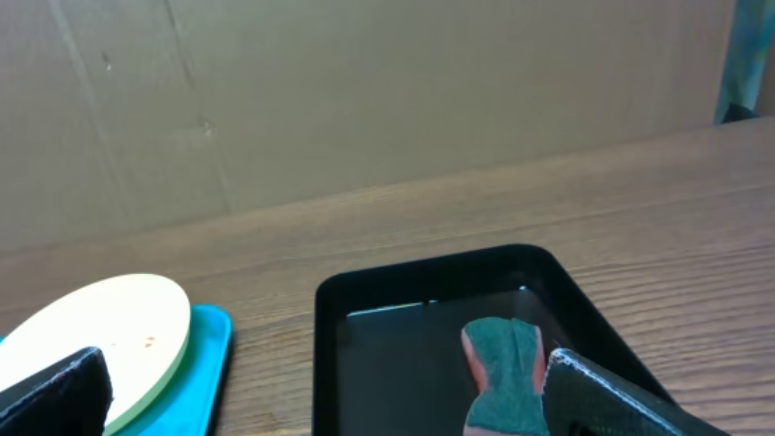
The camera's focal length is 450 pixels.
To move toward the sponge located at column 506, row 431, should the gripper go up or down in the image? Down.
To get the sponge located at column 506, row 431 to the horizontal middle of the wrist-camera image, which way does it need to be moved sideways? Left.
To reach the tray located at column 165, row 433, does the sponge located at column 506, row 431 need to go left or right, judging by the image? Left.
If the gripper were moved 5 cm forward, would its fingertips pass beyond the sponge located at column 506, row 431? No.
